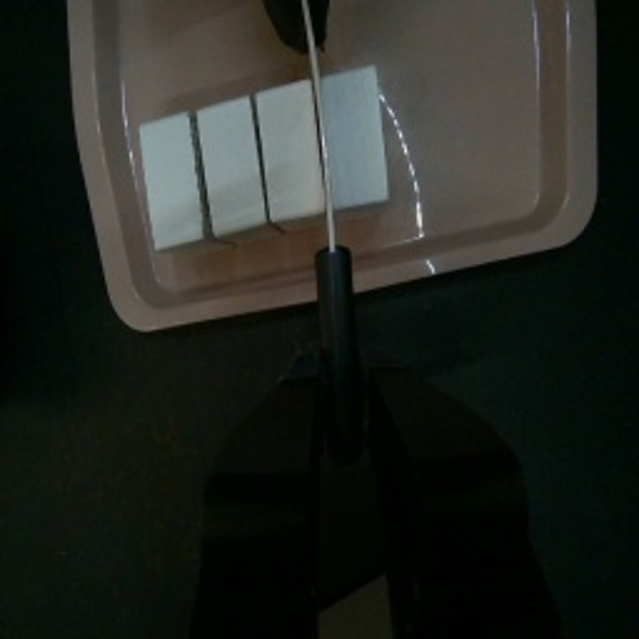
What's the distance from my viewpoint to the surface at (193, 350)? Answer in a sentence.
The picture puts the surface at (193, 350) at a depth of 19.9 centimetres.
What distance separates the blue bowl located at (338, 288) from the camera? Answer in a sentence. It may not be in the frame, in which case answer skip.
skip
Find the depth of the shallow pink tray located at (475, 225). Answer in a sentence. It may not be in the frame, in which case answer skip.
The range from the camera to the shallow pink tray located at (475, 225) is 17.9 centimetres.
